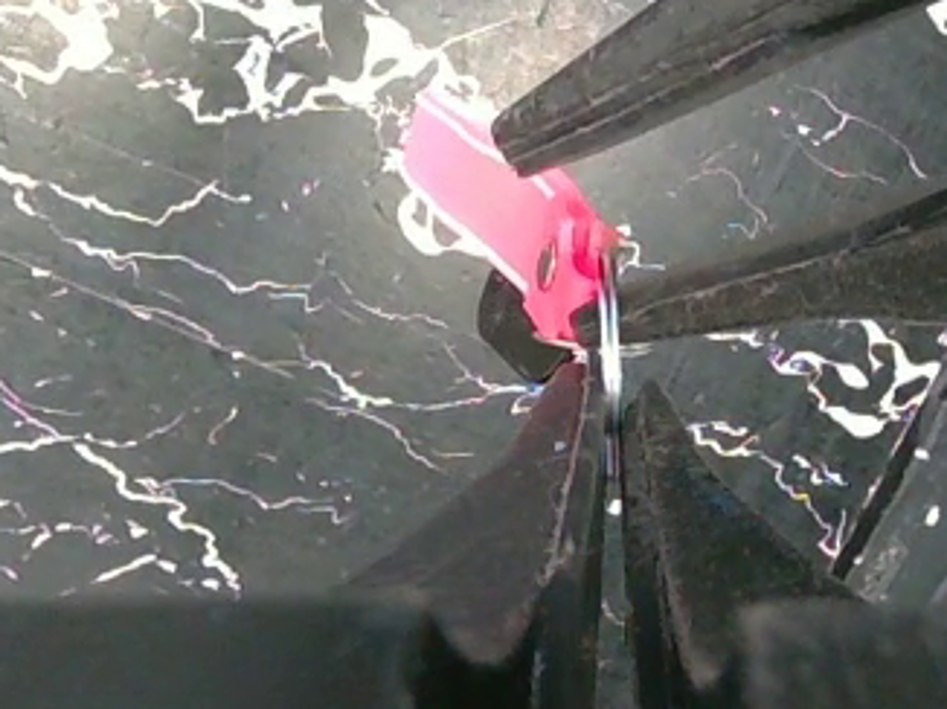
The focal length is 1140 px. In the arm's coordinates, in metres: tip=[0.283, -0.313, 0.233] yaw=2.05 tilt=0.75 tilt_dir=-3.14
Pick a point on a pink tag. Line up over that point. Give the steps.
Pink tag: at (541, 233)
Spot straight below the gripper: (347, 163)
Offset right in the picture ~ -0.002 m
Offset up in the picture ~ 0.017 m (as if seen from straight overhead; perspective puts the point's pixel below the landing spot)
Picture right, in the arm's axes = (cos(yaw), sin(yaw)) = (cos(2.05), sin(2.05)) = (-0.461, 0.887)
Picture up, in the arm's axes = (-sin(yaw), cos(yaw)) = (-0.887, -0.461)
Move = offset right * picture right + offset up * picture up = -0.002 * (-0.461, 0.887) + 0.017 * (-0.887, -0.461) = (-0.014, -0.010) m
Goal = tip + move = (0.283, -0.313) + (-0.014, -0.010) = (0.269, -0.323) m
Length of the move = sqrt((-0.014)**2 + (-0.010)**2) = 0.017 m
Lined up before the move (within 0.02 m)? 0.017 < 0.02, so yes
